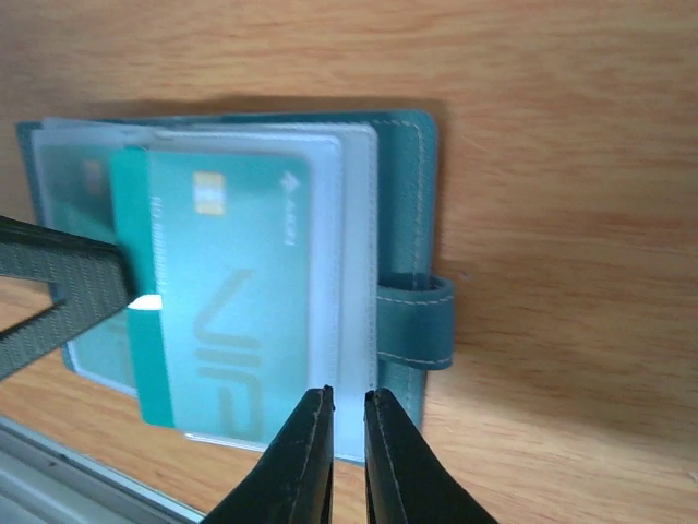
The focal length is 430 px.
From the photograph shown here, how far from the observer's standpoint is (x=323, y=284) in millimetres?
107

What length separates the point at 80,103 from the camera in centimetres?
15.6

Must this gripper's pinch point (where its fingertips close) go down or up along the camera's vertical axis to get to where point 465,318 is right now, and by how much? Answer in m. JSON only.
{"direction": "up", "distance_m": 0.018}

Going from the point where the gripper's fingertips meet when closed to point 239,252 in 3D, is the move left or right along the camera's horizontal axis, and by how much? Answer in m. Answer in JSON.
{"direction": "left", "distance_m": 0.028}

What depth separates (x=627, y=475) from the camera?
0.336 feet

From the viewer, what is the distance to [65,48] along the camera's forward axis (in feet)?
0.504

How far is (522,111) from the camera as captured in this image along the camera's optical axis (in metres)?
0.097

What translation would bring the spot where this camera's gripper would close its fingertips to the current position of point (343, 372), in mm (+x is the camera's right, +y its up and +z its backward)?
(-1, 4, -19)

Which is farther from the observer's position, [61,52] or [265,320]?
[61,52]

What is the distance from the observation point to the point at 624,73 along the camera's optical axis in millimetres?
87

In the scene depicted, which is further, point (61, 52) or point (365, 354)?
point (61, 52)

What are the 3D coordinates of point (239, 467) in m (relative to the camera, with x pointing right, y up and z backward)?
(-0.040, -0.078, -0.159)

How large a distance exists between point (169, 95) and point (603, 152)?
12.5cm

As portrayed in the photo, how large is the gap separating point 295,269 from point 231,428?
0.057m

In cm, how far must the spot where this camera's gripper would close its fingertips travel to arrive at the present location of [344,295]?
2.8

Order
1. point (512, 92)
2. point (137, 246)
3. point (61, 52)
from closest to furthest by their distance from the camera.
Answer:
1. point (512, 92)
2. point (137, 246)
3. point (61, 52)

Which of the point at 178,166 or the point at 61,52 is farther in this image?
the point at 61,52

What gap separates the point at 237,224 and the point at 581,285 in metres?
0.084

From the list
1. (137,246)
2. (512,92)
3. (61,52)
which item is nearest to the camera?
(512,92)

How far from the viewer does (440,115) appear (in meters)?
0.104

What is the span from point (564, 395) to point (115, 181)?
0.424 ft

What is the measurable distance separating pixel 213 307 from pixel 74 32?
116mm

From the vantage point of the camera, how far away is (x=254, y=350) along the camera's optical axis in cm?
11.8

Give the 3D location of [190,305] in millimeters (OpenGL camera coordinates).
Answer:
(-43, -13, -119)

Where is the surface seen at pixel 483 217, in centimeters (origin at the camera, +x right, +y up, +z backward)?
(3.4, 1.0, -10.5)

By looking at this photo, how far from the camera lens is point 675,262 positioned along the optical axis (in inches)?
3.54

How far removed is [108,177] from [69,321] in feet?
0.153
